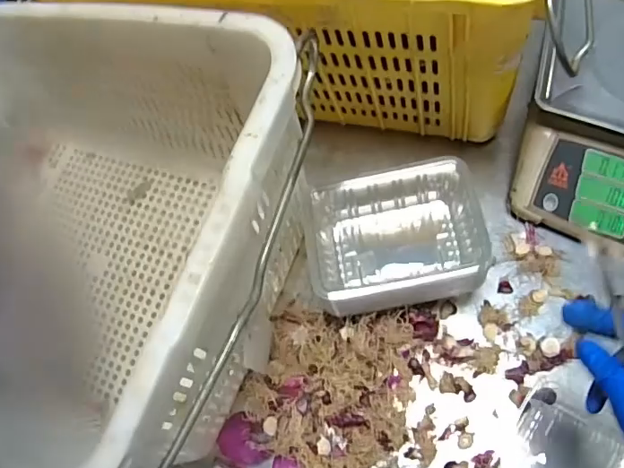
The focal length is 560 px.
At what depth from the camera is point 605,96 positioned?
1.894 ft

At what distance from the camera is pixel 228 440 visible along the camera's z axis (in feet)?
1.904

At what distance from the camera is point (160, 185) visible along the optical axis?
0.743 metres

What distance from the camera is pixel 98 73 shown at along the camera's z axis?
2.049 ft

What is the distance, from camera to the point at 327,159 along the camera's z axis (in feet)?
2.406

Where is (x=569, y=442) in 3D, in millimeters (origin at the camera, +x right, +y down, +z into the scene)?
(284, 225, 525)

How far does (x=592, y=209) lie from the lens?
58.7 centimetres

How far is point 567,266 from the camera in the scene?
59.1cm

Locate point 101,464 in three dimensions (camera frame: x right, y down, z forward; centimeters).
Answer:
(-13.9, 15.8, 33.2)

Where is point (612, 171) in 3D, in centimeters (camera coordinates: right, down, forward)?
(35.2, -7.0, 57.4)

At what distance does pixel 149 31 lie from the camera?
490 millimetres

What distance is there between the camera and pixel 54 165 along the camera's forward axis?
78.8cm
